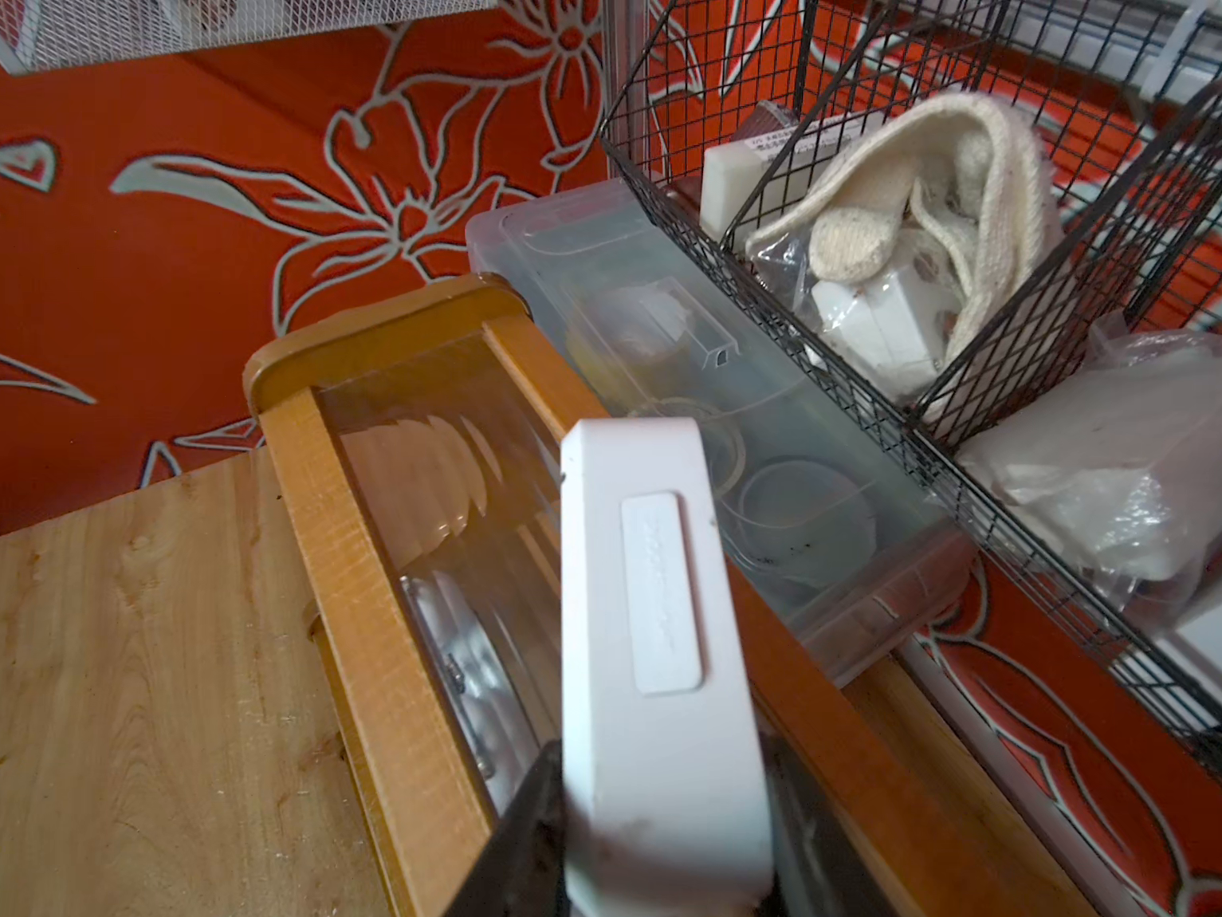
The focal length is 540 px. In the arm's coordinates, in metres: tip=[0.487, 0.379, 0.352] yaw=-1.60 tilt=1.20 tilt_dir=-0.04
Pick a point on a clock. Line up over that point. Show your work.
Clock: at (655, 629)
Going straight down, the gripper lands at: (668, 769)
Offset right in the picture ≈ -0.003 m
Offset up in the picture ≈ 0.016 m
Picture right, in the arm's axes = (cos(yaw), sin(yaw)) = (cos(-1.60), sin(-1.60)) = (-0.029, -1.000)
Picture up, in the arm's axes = (-sin(yaw), cos(yaw)) = (1.000, -0.029)
Move = offset right × picture right + offset up × picture up = -0.003 × (-0.029, -1.000) + 0.016 × (1.000, -0.029) = (0.016, 0.003) m
Goal = tip + move = (0.487, 0.379) + (0.016, 0.003) = (0.503, 0.382) m
Distance to move = √(0.016² + 0.003²) = 0.016 m
Lined up already (within 0.02 m)? 0.016 < 0.02, so yes
